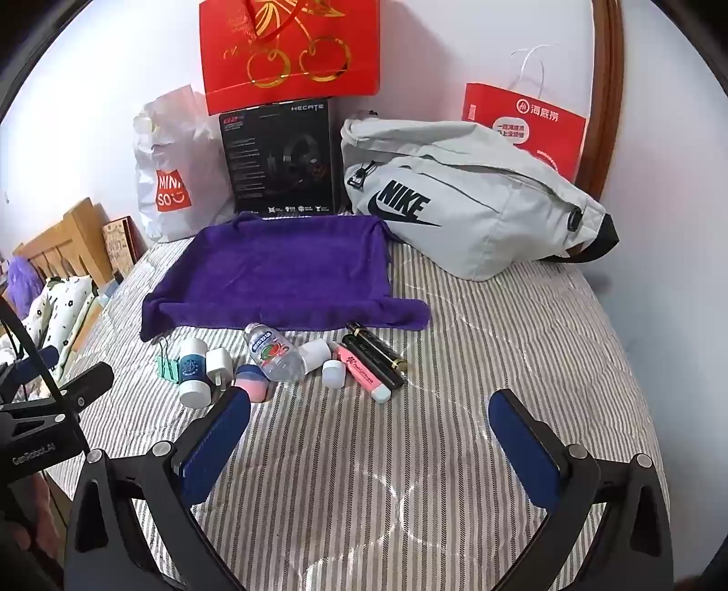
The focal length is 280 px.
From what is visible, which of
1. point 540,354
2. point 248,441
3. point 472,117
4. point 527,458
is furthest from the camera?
point 472,117

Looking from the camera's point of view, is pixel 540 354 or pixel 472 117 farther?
pixel 472 117

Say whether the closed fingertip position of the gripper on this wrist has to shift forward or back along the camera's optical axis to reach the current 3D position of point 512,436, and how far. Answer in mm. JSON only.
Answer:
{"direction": "back", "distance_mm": 47}

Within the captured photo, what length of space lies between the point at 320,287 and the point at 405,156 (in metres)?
0.250

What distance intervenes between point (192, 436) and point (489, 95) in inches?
20.94

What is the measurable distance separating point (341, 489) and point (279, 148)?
20.29 inches

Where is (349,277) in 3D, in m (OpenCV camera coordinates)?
(-0.029, -0.045, 0.387)

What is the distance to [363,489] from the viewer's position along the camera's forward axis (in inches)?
7.95

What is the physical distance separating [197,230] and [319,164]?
289 mm

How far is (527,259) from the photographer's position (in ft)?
1.185

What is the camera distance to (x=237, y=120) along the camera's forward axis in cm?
37.8

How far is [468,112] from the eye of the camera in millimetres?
384

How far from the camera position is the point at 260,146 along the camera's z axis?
0.420 meters

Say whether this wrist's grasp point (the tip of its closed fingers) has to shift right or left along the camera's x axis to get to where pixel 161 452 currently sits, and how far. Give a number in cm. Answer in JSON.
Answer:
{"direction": "left", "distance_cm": 6.3}

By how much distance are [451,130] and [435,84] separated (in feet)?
0.592

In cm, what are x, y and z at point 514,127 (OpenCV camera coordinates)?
(24.8, -31.2, 36.0)

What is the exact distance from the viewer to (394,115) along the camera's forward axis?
1.476ft

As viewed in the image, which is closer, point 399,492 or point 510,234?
point 399,492

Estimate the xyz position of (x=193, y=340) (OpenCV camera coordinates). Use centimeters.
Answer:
(-20.3, 3.6, 27.5)

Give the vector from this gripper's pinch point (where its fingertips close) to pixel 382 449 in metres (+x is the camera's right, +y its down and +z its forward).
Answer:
(0.010, 0.089, 0.098)

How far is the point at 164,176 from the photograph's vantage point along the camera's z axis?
0.372m

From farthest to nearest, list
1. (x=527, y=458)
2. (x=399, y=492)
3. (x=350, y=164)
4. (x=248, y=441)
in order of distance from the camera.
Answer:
(x=350, y=164)
(x=248, y=441)
(x=399, y=492)
(x=527, y=458)

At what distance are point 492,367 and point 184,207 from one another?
1.888 ft

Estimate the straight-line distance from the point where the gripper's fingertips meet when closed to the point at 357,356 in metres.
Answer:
0.159

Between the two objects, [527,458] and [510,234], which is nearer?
[527,458]

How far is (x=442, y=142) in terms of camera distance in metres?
0.358

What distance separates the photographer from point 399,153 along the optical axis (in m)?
0.400
